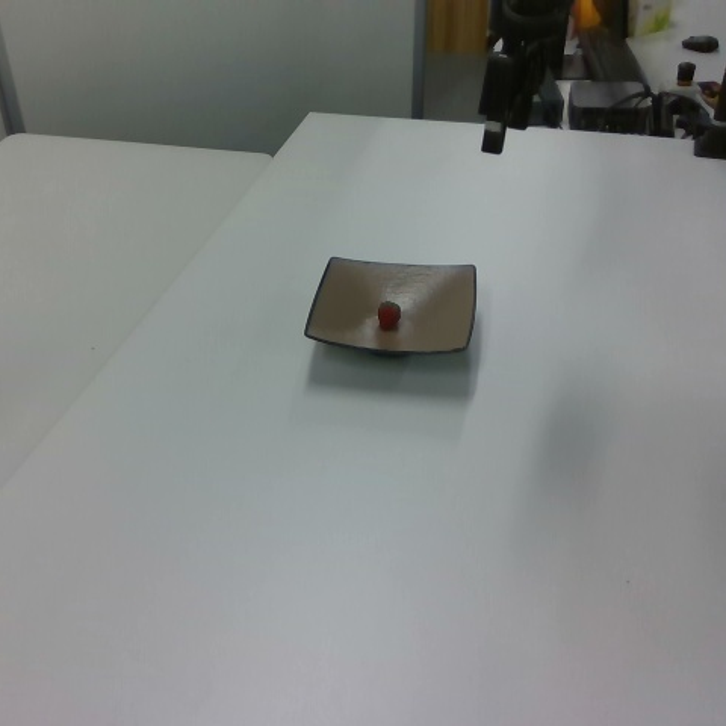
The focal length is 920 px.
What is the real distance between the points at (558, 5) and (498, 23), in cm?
5.9
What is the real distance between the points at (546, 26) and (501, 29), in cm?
4.4
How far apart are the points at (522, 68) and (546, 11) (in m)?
0.06
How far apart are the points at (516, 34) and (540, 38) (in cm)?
2.4
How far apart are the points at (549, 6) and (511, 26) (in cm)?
3.9
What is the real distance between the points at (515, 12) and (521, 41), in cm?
2.8
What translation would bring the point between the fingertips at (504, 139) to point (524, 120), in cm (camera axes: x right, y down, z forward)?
2.8, -2.8, 2.3
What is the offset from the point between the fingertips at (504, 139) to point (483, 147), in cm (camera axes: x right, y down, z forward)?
-3.2, 1.6, -3.5
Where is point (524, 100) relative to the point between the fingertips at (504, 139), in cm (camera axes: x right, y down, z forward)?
2.5, -4.7, 1.3
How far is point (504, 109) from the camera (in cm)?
93.1
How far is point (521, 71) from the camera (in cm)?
94.7
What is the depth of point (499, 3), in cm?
92.5
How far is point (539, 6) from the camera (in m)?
0.91
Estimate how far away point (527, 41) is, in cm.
92.3
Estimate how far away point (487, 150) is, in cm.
98.2
